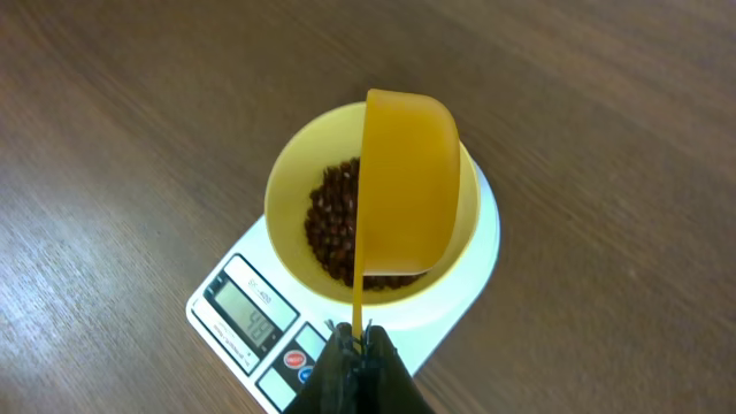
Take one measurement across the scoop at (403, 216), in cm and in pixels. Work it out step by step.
Physical size ≈ 2.8 cm
Endpoints: (358, 213), (454, 220)
Apparent size = sqrt((454 - 358)^2 + (220 - 213)^2) = 96 px
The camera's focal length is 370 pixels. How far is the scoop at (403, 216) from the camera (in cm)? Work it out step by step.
Distance from the camera = focal length * physical size / apparent size = 370 * 2.8 / 96 = 10.8 cm
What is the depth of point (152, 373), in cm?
27.7
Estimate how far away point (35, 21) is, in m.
0.42
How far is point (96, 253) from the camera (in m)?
0.32
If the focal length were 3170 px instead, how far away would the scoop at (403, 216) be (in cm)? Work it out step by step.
Distance from the camera = focal length * physical size / apparent size = 3170 * 2.8 / 96 = 92.5 cm
